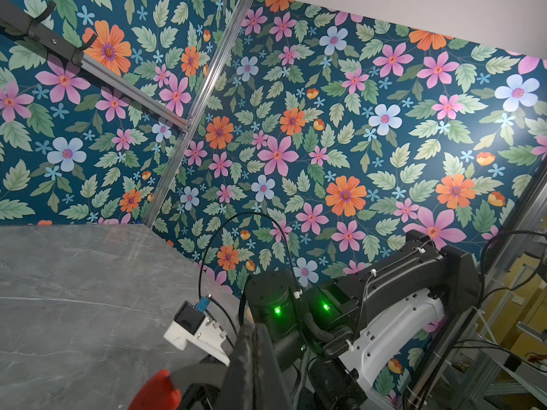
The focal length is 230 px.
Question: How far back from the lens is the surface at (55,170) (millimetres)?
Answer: 544 millimetres

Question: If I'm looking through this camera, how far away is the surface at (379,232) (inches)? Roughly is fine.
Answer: 28 inches

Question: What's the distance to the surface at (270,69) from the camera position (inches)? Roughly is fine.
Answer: 32 inches

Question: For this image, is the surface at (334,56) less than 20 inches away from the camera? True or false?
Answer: false

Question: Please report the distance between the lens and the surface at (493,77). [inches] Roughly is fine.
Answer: 26 inches

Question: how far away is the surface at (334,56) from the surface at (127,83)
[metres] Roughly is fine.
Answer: 0.63 metres

